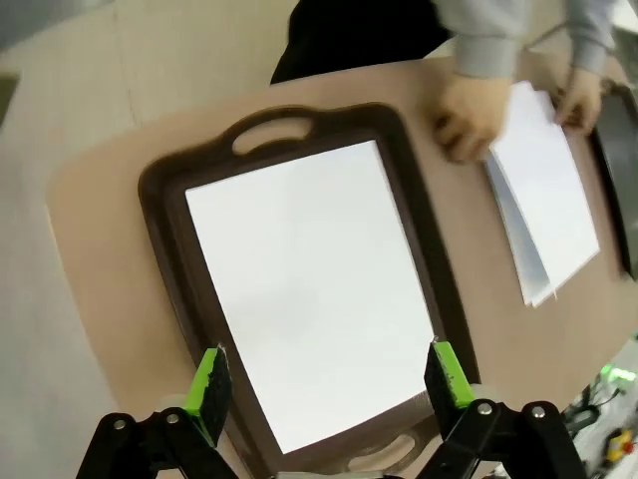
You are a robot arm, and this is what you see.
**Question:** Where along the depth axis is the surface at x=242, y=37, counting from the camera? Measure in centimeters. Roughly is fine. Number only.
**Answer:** 127

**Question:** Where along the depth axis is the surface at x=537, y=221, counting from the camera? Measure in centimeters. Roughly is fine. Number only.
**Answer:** 46

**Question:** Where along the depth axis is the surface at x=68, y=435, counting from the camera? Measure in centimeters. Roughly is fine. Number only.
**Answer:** 97

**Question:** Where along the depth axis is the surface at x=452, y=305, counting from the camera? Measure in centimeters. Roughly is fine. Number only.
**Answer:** 39

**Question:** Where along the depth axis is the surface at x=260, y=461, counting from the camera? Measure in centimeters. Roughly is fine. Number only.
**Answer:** 33

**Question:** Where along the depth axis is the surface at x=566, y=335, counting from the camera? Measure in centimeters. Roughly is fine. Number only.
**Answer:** 47

